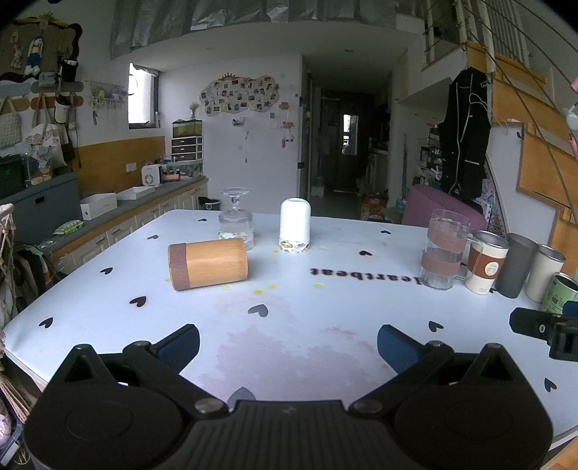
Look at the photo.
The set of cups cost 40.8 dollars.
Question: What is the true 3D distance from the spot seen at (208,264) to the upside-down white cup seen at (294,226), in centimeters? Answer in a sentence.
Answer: The 3D distance between the spot seen at (208,264) and the upside-down white cup seen at (294,226) comes to 19.7 cm.

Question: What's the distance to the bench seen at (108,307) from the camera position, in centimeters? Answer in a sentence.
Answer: The distance from the camera to the bench seen at (108,307) is 33.1 cm.

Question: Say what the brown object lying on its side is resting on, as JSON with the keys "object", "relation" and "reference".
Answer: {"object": "brown object", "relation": "on", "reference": "white table"}

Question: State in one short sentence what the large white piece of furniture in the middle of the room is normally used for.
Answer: It is normally used for putting things on.

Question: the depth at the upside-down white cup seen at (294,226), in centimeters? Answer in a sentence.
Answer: The upside-down white cup seen at (294,226) appears at a camera distance of 50.3 cm.

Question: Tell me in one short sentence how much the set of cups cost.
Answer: The set of cups cost 40.8 dollars.

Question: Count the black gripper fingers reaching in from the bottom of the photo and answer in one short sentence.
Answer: There are two black gripper fingers.

